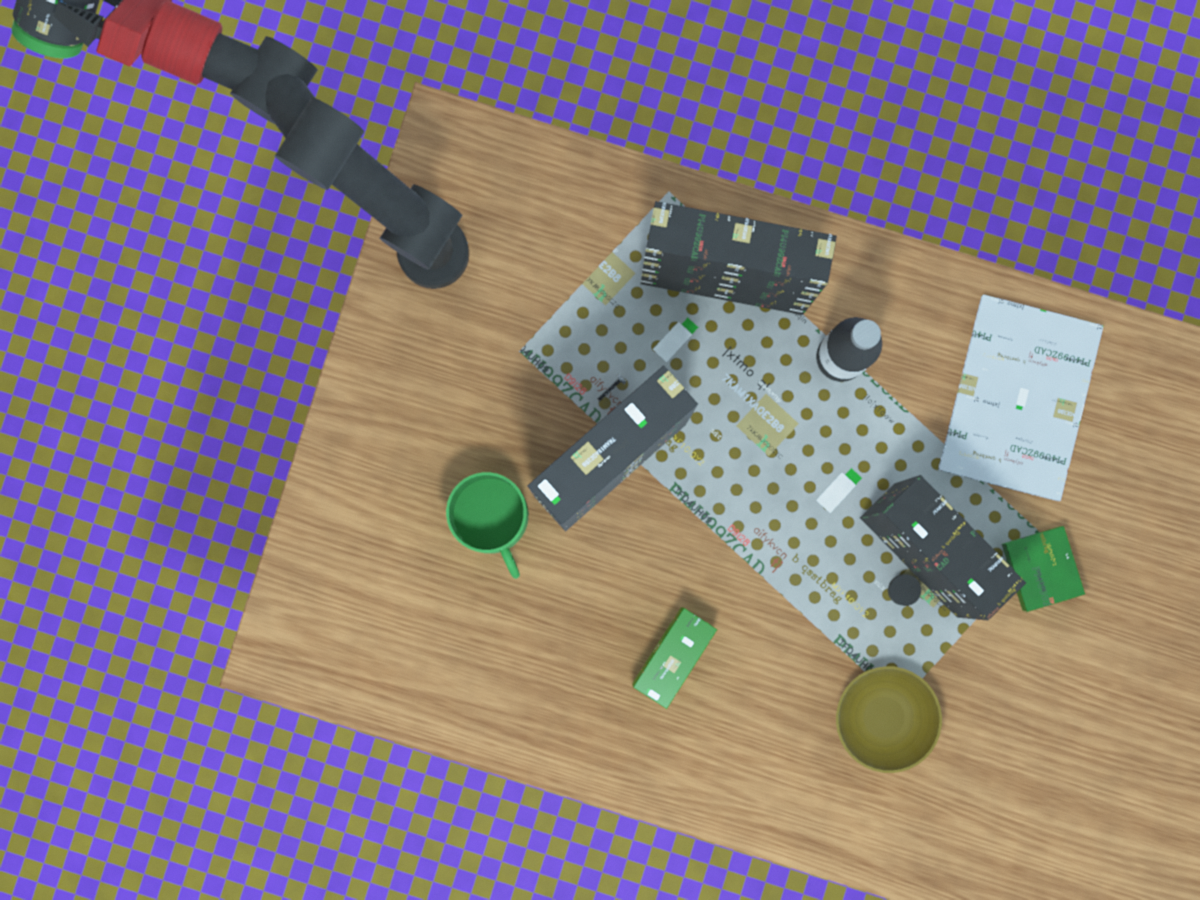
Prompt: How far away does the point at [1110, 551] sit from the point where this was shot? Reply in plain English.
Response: 2.47 m, roughly.

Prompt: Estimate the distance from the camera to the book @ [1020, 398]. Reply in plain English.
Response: The depth is 2.47 m.

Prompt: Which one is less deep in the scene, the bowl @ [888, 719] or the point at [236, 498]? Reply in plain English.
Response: Going with the bowl @ [888, 719].

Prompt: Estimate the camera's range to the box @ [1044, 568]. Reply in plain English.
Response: The camera is 2.44 m from the box @ [1044, 568].

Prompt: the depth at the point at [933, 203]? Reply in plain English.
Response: Around 3.35 m.

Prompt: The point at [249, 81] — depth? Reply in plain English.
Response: That's 2.15 m.

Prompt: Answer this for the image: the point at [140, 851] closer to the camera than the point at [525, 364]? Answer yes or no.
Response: No

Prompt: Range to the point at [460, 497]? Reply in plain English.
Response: It's roughly 2.46 m from the lens.

